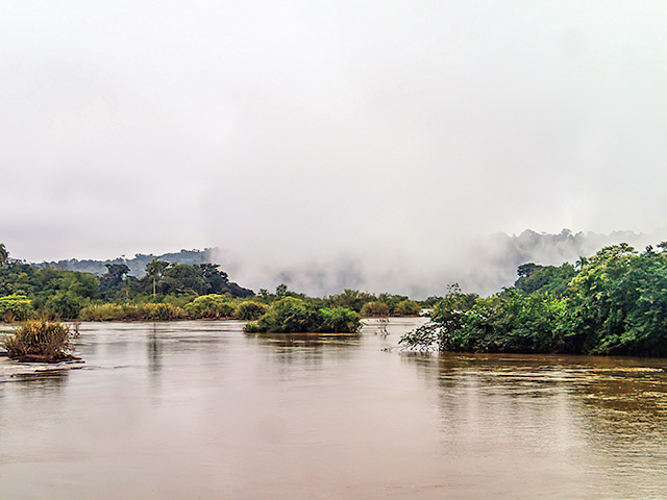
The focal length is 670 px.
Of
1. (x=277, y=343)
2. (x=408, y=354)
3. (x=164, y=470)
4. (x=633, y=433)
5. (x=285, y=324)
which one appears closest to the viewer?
(x=164, y=470)

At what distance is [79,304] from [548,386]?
6765cm

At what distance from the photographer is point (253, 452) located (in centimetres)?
799

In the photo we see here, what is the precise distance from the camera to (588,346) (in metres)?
21.8

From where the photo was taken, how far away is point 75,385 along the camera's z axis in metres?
14.0

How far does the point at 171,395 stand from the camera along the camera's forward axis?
504 inches

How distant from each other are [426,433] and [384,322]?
46026 millimetres

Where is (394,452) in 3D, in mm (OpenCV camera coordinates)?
(731, 2429, 8000)

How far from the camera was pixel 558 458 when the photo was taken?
7.50 meters

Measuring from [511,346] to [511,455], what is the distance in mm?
15309

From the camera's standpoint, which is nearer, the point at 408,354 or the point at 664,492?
the point at 664,492

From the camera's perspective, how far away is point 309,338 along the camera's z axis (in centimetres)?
3491

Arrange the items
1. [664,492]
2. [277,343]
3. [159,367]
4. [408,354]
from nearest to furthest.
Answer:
[664,492] → [159,367] → [408,354] → [277,343]

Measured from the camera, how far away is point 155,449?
26.8ft

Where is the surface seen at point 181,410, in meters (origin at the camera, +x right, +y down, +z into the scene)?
(-2.49, 2.65, 10.98)

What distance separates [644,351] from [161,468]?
17.8m

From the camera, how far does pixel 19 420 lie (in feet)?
32.8

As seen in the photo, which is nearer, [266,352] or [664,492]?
[664,492]

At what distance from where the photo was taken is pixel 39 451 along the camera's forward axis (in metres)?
8.05

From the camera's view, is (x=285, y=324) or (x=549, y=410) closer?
(x=549, y=410)

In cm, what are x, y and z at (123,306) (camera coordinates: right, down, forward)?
(-2271, 614, 7219)

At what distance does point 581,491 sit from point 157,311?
6982 centimetres

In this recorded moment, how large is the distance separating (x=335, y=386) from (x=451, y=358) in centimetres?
792
